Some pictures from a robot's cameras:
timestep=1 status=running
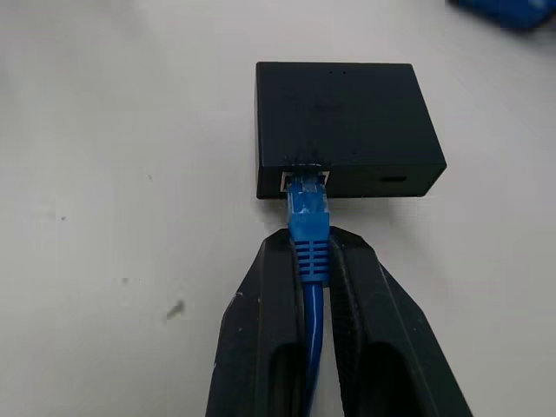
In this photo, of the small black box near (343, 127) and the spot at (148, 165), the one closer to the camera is the small black box near (343, 127).
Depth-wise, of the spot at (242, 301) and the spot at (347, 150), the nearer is the spot at (242, 301).
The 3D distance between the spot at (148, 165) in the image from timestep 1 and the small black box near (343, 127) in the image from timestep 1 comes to 7.5 centimetres.
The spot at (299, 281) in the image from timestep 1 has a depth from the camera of 7.2 centimetres.
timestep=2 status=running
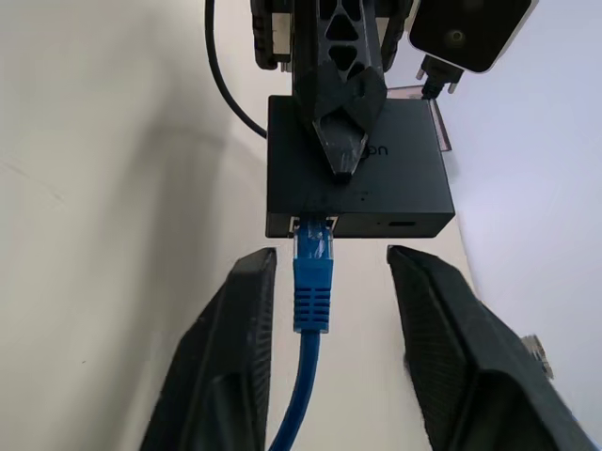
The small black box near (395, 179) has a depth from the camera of 11.2 centimetres.
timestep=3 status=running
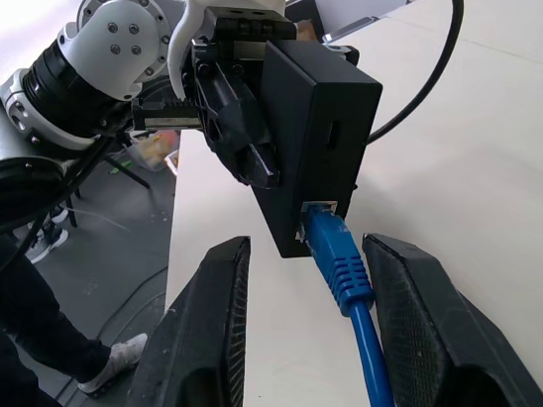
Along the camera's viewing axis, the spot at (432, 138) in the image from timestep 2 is 11.8 centimetres out.
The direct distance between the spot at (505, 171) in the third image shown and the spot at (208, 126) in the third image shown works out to 22.4 centimetres.
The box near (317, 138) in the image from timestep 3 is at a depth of 10.8 centimetres.
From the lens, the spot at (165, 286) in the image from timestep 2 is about 19.8 centimetres away.
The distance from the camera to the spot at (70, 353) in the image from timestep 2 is 14.9 centimetres.
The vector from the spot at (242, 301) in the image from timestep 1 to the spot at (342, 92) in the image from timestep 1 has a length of 7.1 centimetres.
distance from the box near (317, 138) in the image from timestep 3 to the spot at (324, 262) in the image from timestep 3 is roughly 3.5 centimetres
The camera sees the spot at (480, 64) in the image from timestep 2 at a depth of 15.3 centimetres.
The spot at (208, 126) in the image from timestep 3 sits 15.3 centimetres from the camera.
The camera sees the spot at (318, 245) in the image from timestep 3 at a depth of 11.4 centimetres.
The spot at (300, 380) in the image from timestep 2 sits 10.7 centimetres from the camera.
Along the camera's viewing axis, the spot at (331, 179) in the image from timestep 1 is 9.8 centimetres out.
